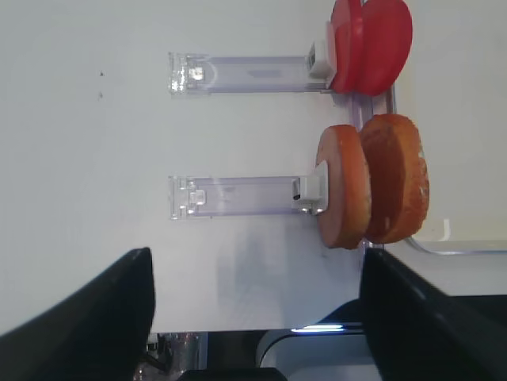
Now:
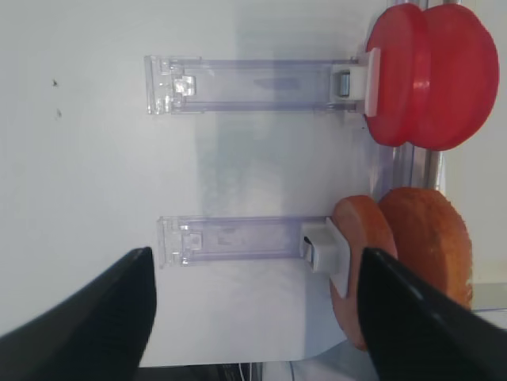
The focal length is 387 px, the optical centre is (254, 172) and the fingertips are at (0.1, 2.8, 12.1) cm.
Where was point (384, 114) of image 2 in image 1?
[341, 70]
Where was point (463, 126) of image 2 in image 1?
[394, 61]
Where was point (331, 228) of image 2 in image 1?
[315, 170]
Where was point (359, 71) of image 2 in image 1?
[319, 40]
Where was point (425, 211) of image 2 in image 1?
[386, 123]
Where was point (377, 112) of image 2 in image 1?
[337, 70]
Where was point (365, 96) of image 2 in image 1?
[326, 57]
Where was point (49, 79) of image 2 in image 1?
[95, 70]
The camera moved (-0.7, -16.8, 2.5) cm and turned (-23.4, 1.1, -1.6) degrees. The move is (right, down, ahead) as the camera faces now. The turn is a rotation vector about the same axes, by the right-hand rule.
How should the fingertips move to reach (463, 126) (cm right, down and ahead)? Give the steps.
Match in image 1: (394, 61)
Lens distortion: small
Corrected for the turn = (394, 61) rotated by (23.4, -1.1, 1.6) degrees = (424, -139)
Disparity in y = -139 − 126 = -265 px
Pixels from centre = -139 − 172 = -311 px
Depth = (focal length × move down − pixels from centre × move ahead) ÷ disparity = (387 × (-16.8) − (-311) × 2.5) ÷ (-265) = (-6501.6 − (-777.5)) ÷ (-265) = -5724.1 ÷ (-265) = 21.6 cm
Right of the camera ≈ 11.5 cm
Down from the camera ≈ -2.5 cm
Offset = (right, down, depth) − fingertips = (11.5, -2.5, 21.6) − (0.1, 2.8, 12.1) = (11.4, -5.3, 9.5) cm
Between the fingers? no
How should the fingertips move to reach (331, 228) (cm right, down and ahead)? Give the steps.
Match in image 1: (315, 170)
Lens distortion: small
Corrected for the turn = (315, 170) rotated by (23.4, -1.1, 1.6) degrees = (315, 4)
Disparity in y = 4 − 228 = -224 px
Pixels from centre = 4 − 172 = -168 px
Depth = (focal length × move down − pixels from centre × move ahead) ÷ disparity = (387 × (-16.8) − (-168) × 2.5) ÷ (-224) = (-6501.6 − (-420)) ÷ (-224) = -6081.6 ÷ (-224) = 27.2 cm
Right of the camera = (x − centre x) × depth ÷ focal length = (331 − 254) × 27.2 ÷ 387 = 5.4 cm
Down from the camera = (y − centre y) × depth ÷ focal length = (228 − 172) × 27.2 ÷ 387 = 3.9 cm
Offset = (right, down, depth) − fingertips = (5.4, 3.9, 27.2) − (0.1, 2.8, 12.1) = (5.3, 1.1, 15.1) cm
Between the fingers? no
